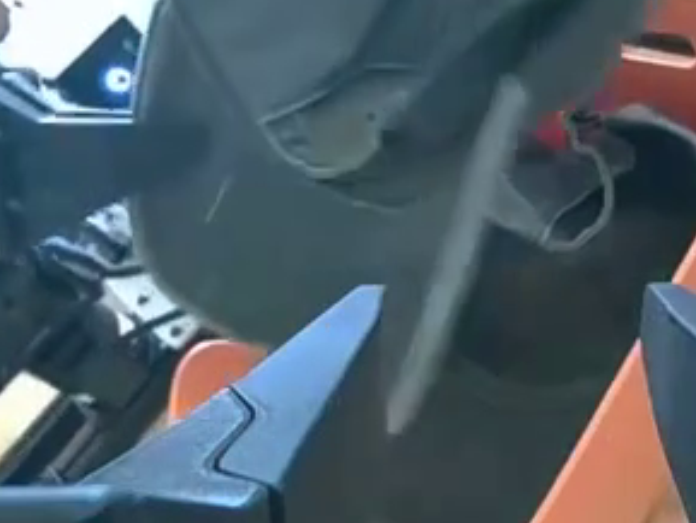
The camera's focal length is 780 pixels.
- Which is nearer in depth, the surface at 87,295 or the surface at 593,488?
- the surface at 593,488
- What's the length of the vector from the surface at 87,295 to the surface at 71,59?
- 168.9 cm
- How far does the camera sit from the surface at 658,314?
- 9.7 cm
